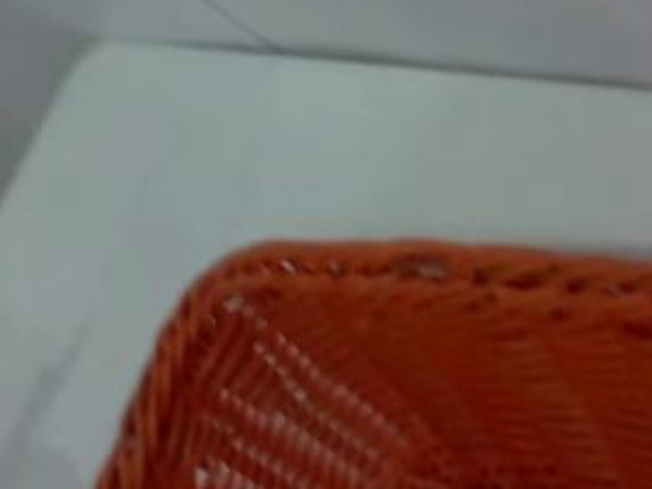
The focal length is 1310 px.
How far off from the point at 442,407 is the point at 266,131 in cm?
22.3

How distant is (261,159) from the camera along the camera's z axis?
0.559 meters

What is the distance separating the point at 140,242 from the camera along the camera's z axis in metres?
0.600

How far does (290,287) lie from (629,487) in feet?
0.332

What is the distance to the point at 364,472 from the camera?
405mm

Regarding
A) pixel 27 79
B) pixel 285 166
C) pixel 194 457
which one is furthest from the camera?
pixel 27 79

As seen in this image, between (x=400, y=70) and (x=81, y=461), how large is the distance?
8.20 inches

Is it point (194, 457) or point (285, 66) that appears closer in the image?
point (194, 457)

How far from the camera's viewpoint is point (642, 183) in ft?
1.335

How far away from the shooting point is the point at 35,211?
685 millimetres

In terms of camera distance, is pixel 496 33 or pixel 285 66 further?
pixel 285 66

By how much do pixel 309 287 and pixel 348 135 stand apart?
179 millimetres

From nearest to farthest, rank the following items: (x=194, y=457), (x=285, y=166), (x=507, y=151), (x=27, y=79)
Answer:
(x=194, y=457) → (x=507, y=151) → (x=285, y=166) → (x=27, y=79)

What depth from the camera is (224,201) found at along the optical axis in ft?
1.858

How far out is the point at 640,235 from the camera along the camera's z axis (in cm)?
39.9

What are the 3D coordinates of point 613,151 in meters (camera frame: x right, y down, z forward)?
(0.092, -0.030, 0.421)

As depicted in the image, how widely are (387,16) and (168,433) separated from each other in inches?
6.71

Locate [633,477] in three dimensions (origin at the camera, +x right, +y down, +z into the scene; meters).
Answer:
(0.077, 0.058, 0.335)

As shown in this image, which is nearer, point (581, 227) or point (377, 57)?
point (581, 227)

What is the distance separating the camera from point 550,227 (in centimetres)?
42.6

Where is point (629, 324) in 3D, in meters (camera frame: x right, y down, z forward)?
(0.065, 0.017, 0.283)

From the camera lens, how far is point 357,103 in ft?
1.731

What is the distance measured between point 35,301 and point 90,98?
0.120 metres
